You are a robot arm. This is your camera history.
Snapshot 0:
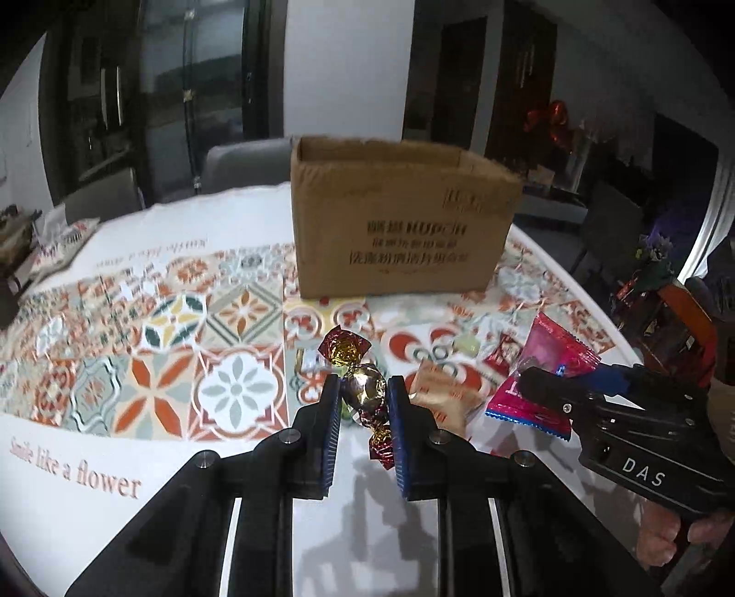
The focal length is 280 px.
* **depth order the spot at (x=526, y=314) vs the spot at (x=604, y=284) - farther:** The spot at (x=604, y=284).
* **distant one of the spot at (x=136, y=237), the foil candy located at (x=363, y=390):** The spot at (x=136, y=237).
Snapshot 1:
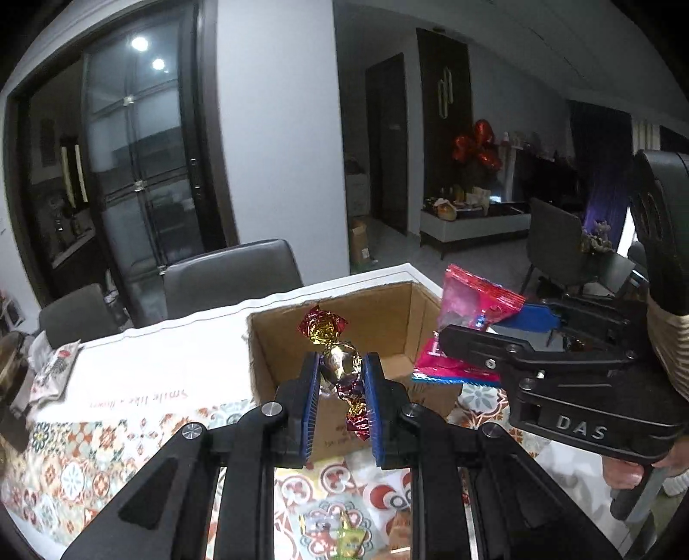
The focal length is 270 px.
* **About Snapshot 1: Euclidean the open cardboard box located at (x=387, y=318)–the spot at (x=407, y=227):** 264.7 cm.
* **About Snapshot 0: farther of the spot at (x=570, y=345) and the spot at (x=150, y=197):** The spot at (x=150, y=197).
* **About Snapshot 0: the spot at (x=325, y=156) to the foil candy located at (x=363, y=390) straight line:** 31.6 cm.
